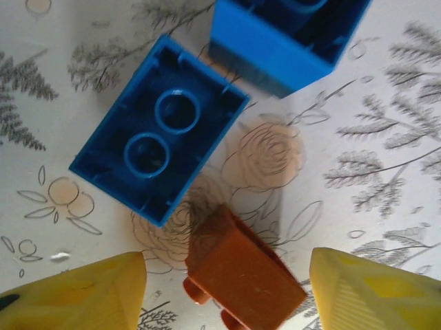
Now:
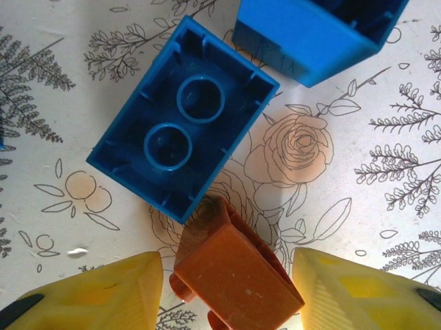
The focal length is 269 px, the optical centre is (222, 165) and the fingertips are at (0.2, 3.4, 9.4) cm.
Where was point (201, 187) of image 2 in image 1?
[178, 192]
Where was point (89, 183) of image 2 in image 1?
[71, 189]
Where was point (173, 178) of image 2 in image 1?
[153, 184]
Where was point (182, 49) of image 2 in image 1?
[160, 64]
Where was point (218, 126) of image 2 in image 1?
[194, 135]
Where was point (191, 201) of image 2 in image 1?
[168, 206]
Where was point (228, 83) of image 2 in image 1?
[203, 96]
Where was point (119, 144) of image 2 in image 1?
[100, 153]
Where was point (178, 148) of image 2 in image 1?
[157, 156]
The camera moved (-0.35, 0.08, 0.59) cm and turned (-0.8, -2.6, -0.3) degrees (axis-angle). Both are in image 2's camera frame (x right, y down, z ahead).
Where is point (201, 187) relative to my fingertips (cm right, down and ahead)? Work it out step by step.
Same point in image 1: (178, 192)
Lens distortion: small
With the camera's turn undone = (178, 192) rotated by (0.8, 2.6, 0.3) degrees = (190, 188)
Parallax in x = 190 - 201 = -11 px
Pixels from centre = 190 - 222 = -32 px
Depth = (focal length * move right - pixels from centre * move ahead) / parallax = (269 * (-0.35) - (-32) * 0.59) / (-11) = (-94.15 - (-18.88)) / (-11) = -75.27 / (-11) = 6.8 cm
Right of the camera = (x - centre x) * depth / focal length = (201 - 222) * 6.8 / 269 = -0.5 cm
Down from the camera = (y - centre y) * depth / focal length = (187 - 165) * 6.8 / 269 = 0.6 cm
Offset = (right, down, depth) - fingertips = (-0.5, 0.6, 6.8) - (0.2, 3.4, 9.4) = (-0.7, -2.8, -2.6) cm
Between the fingers? no
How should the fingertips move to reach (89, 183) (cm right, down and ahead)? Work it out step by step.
Same point in image 1: (71, 189)
Lens distortion: small
With the camera's turn undone = (71, 189) rotated by (0.8, 2.6, 0.3) degrees = (87, 184)
Parallax in x = 87 - 89 = -2 px, too small to triangulate
Depth by eye: about 9.4 cm
Right of the camera = (x - centre x) * depth / focal length = (89 - 222) * 9.4 / 269 = -4.6 cm
Down from the camera = (y - centre y) * depth / focal length = (183 - 165) * 9.4 / 269 = 0.6 cm
Offset = (right, down, depth) - fingertips = (-4.6, 0.6, 9.4) - (0.2, 3.4, 9.4) = (-4.8, -2.8, 0.0) cm
Between the fingers? no
